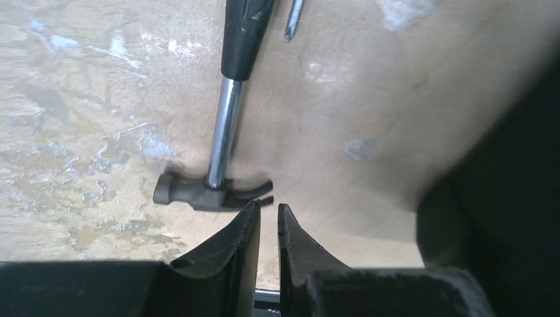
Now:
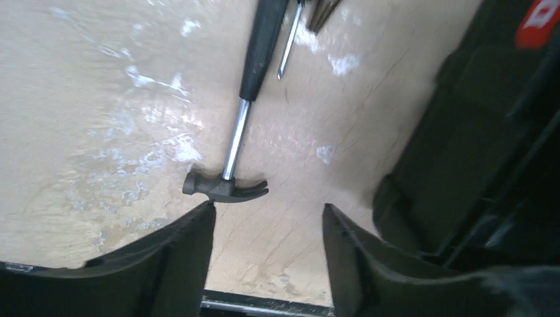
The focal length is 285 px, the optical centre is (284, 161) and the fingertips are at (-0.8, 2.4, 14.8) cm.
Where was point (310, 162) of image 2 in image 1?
[334, 159]
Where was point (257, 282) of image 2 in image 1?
[264, 278]
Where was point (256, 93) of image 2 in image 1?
[250, 67]
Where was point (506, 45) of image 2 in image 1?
out of view
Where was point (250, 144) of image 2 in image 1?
[245, 134]
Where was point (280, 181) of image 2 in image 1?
[291, 182]
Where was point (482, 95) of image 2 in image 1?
out of view
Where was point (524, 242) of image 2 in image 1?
out of view
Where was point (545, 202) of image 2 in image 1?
out of view
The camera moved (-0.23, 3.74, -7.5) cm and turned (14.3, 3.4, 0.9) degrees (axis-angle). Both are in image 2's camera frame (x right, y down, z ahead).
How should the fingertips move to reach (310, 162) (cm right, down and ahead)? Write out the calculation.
In image 1: (334, 159)
Lens distortion: small
Corrected for the turn = (334, 159) rotated by (-14.3, -3.4, -0.9) degrees = (318, 231)
Disparity in y = 231 - 162 = 69 px
Pixels from centre = 231 - 161 = 70 px
Depth = (focal length * move down - pixels from centre * move ahead) / disparity = (285 * 3.74 - 70 * (-7.5)) / 69 = (1065.9 - (-525)) / 69 = 1590.9 / 69 = 23.1 cm
Right of the camera = (x - centre x) * depth / focal length = (310 - 284) * 23.1 / 285 = 2.1 cm
Down from the camera = (y - centre y) * depth / focal length = (162 - 161) * 23.1 / 285 = 0.1 cm
Offset = (right, down, depth) - fingertips = (2.1, 0.1, 23.1) - (-0.8, 2.4, 14.8) = (2.9, -2.3, 8.3) cm
Is that point where the fingertips would close? no
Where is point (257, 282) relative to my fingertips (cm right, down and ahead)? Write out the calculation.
In image 1: (264, 278)
Lens distortion: small
Corrected for the turn = (264, 278) rotated by (-14.3, -3.4, -0.9) degrees = (245, 374)
Disparity in y = 374 - 282 = 92 px
Pixels from centre = 374 - 161 = 213 px
Depth = (focal length * move down - pixels from centre * move ahead) / disparity = (285 * 3.74 - 213 * (-7.5)) / 92 = (1065.9 - (-1597.5)) / 92 = 2663.4 / 92 = 28.9 cm
Right of the camera ≈ -2.8 cm
Down from the camera ≈ 12.5 cm
Offset = (right, down, depth) - fingertips = (-2.8, 12.5, 28.9) - (-0.8, 2.4, 14.8) = (-2.0, 10.1, 14.1) cm
Is that point where the fingertips would close? no
